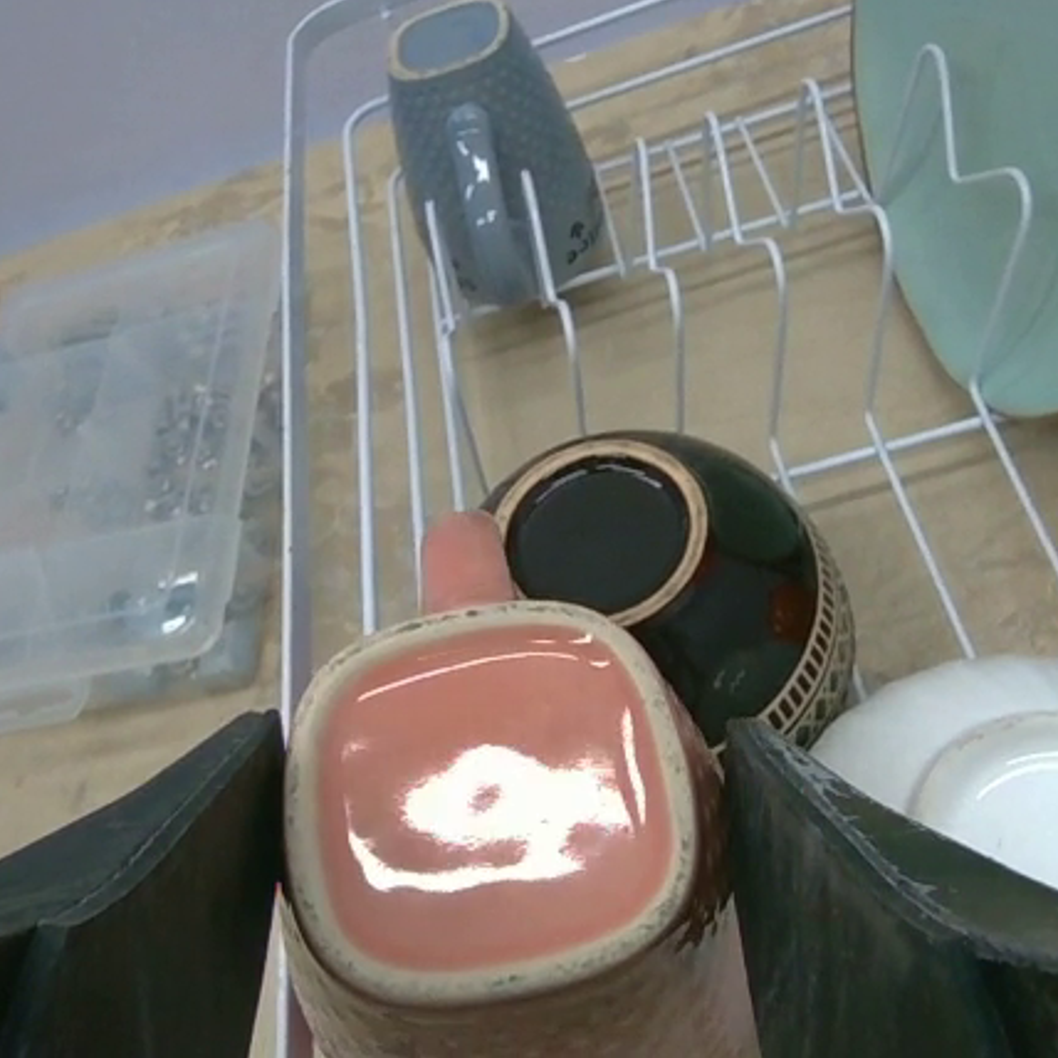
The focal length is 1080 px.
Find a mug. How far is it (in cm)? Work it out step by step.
Location: (480, 119)
Opposite edges: (435, 8), (542, 295)
Size in the image = sqrt((542 - 435)^2 + (295 - 8)^2) = 306 px
Real size ≈ 10.2 cm
Depth = focal length * real size / size in the image = 1080 * 10.2 / 306 = 36.0 cm
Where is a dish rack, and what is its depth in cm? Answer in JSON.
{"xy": [735, 337], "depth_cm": 39.1}
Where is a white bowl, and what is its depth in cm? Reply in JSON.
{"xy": [1041, 757], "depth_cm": 19.3}
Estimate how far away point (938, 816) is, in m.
0.193
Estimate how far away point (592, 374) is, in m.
0.402
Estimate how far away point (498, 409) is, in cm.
40.7
